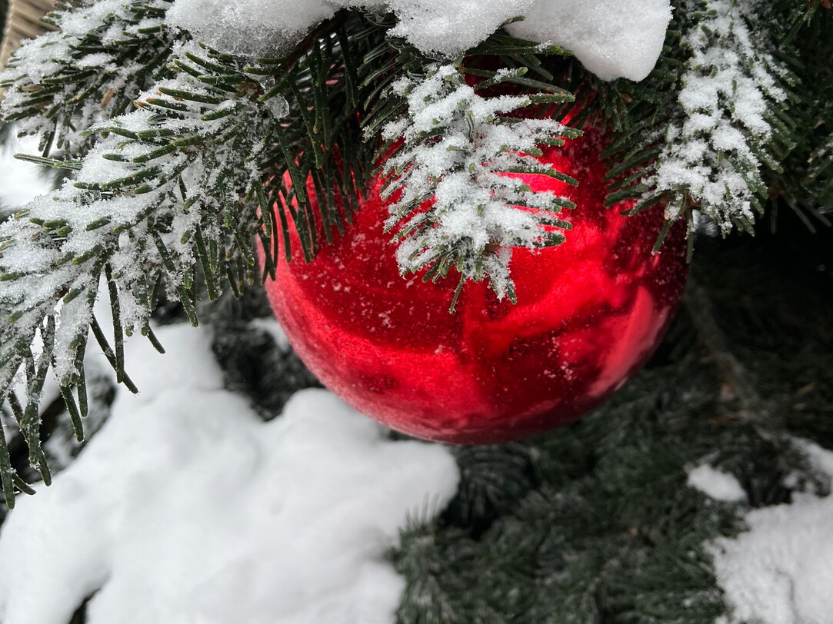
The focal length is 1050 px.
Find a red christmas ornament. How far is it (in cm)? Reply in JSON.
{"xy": [484, 331], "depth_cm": 31.6}
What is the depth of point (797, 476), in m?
0.46
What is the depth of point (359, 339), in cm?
33.1
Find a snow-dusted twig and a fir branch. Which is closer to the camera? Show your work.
Snow-dusted twig: pixel (469, 177), depth ≈ 23.8 cm
Fir branch: pixel (713, 95), depth ≈ 28.2 cm
Depths: 23.8 < 28.2
Closer to the camera: snow-dusted twig
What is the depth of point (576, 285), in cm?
31.7
